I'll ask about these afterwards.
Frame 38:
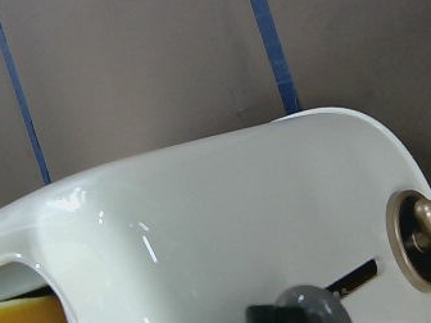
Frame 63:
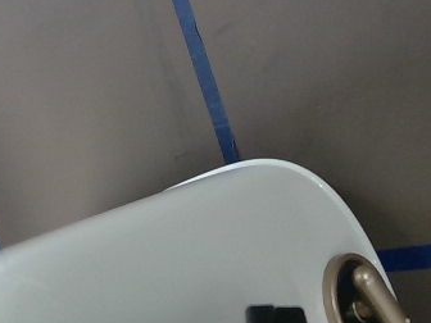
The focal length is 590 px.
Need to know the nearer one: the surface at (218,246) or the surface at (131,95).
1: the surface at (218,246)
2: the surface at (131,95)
1
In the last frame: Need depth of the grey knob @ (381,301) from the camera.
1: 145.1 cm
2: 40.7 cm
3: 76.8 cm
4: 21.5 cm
4
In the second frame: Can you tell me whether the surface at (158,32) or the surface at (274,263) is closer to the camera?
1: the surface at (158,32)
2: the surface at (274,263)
2
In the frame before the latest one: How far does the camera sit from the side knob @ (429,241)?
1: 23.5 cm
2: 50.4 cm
1
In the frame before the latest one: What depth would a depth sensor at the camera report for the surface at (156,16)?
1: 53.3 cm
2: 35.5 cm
2
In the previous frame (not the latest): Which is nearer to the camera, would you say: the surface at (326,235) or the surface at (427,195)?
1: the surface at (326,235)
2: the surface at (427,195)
1
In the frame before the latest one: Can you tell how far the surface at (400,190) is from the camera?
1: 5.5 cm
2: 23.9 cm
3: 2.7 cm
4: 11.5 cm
2
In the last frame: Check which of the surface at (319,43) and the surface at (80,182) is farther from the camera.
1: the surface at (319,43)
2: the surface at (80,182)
2
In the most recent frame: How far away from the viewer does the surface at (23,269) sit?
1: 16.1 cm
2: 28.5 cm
1
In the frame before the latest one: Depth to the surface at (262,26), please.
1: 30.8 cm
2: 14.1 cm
1
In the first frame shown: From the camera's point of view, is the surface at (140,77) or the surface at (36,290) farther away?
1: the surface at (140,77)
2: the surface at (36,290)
1
